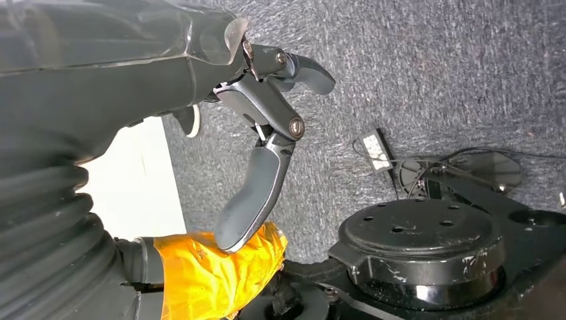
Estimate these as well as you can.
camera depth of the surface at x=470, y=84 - 61 cm
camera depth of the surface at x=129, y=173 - 129 cm
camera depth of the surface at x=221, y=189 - 120 cm
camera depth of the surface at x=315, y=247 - 95 cm
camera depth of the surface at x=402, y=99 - 70 cm
